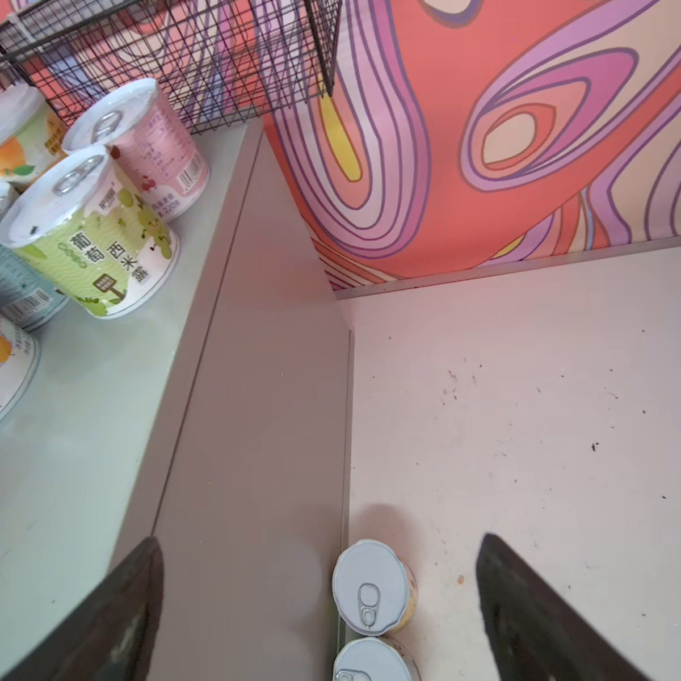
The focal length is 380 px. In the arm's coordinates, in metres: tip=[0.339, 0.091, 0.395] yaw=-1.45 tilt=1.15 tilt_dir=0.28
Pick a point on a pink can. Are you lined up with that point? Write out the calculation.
Pink can: at (133, 121)
Spot straight below the gripper: (437, 628)
Gap right in the picture ≈ -0.104 m
Gap up in the picture ≈ 0.227 m
Picture right, in the arm's axes = (cos(yaw), sin(yaw)) = (cos(-1.45), sin(-1.45)) = (0.121, -0.993)
Picture up, in the arm's axes = (-sin(yaw), cos(yaw)) = (0.993, 0.121)
Move = gap right * picture right + gap up * picture up = -0.104 * (0.121, -0.993) + 0.227 * (0.993, 0.121) = (0.213, 0.131) m
Goal = tip + move = (0.339, 0.091) + (0.213, 0.131) = (0.552, 0.222) m
Distance to move = sqrt(0.213^2 + 0.131^2) = 0.250 m
Lined up (within 0.02 m)? 0.250 >= 0.02, so no
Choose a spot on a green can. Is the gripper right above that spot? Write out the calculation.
Green can: at (80, 225)
Spot straight below the gripper: (437, 628)
Gap right in the picture ≈ -0.118 m
Gap up in the picture ≈ 0.148 m
Picture right, in the arm's axes = (cos(yaw), sin(yaw)) = (cos(-1.45), sin(-1.45)) = (0.121, -0.993)
Picture up, in the arm's axes = (-sin(yaw), cos(yaw)) = (0.993, 0.121)
Move = gap right * picture right + gap up * picture up = -0.118 * (0.121, -0.993) + 0.148 * (0.993, 0.121) = (0.133, 0.135) m
Goal = tip + move = (0.339, 0.091) + (0.133, 0.135) = (0.472, 0.226) m
Distance to move = sqrt(0.133^2 + 0.135^2) = 0.190 m
Lined up (within 0.02 m)? 0.190 >= 0.02, so no
